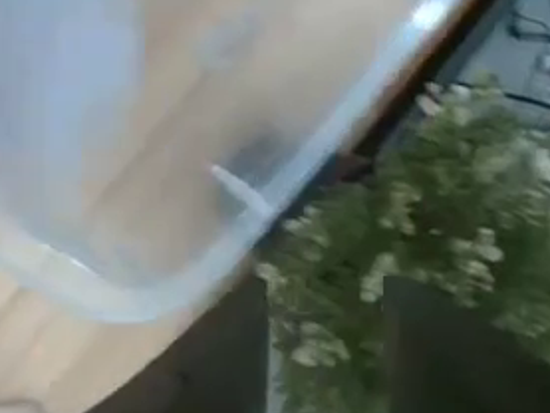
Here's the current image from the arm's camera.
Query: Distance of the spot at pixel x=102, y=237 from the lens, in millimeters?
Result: The distance from the camera to the spot at pixel x=102, y=237 is 326 millimeters.
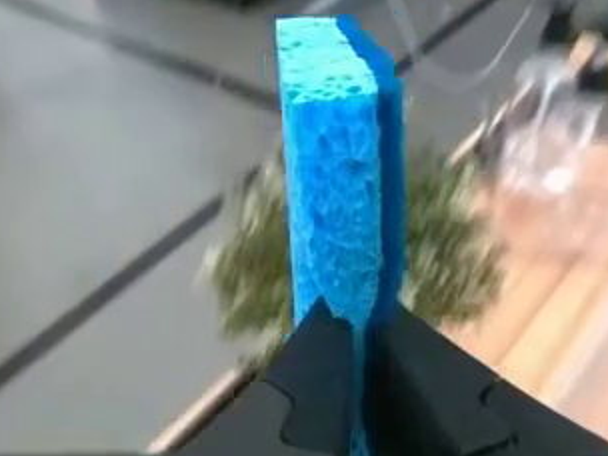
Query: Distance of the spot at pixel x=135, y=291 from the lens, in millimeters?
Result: The distance from the camera to the spot at pixel x=135, y=291 is 1790 millimeters.
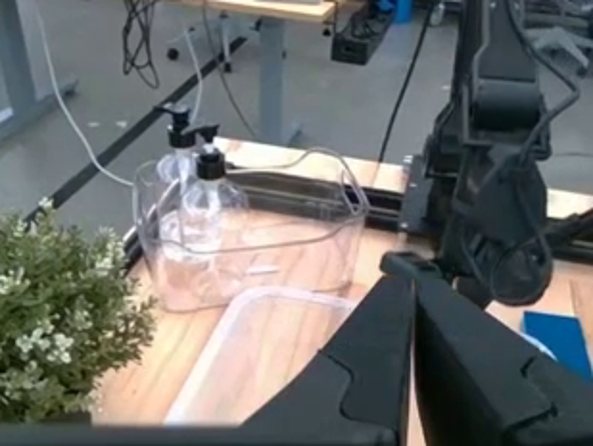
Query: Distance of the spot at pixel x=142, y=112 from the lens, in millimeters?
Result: The distance from the camera to the spot at pixel x=142, y=112 is 3059 millimeters.
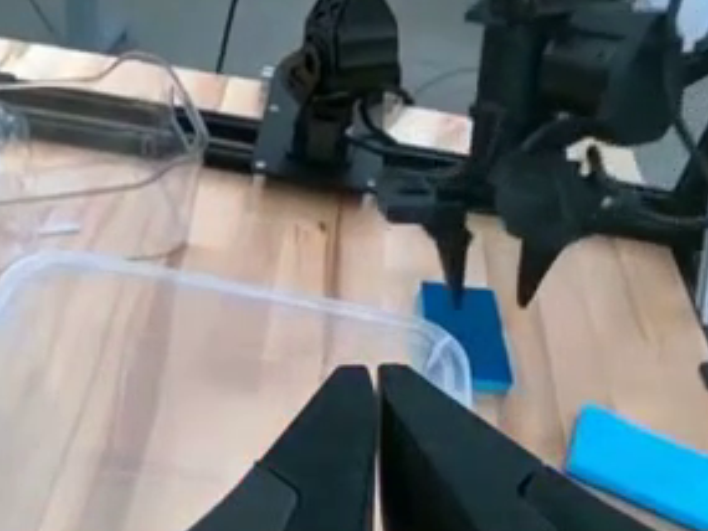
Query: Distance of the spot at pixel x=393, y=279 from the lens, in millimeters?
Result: The distance from the camera to the spot at pixel x=393, y=279 is 705 millimeters.
